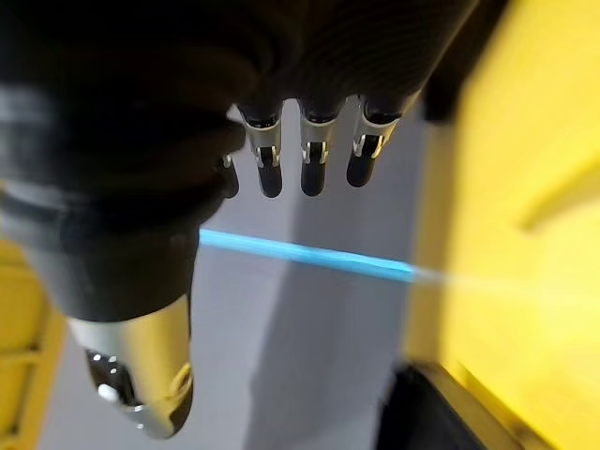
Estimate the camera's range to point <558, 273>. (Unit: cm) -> 9.2
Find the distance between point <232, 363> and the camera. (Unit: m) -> 0.790
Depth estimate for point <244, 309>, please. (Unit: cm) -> 81.6
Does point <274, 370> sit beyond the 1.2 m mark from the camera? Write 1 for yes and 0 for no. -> 0
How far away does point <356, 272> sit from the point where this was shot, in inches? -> 30.1
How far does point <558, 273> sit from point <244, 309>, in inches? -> 30.9
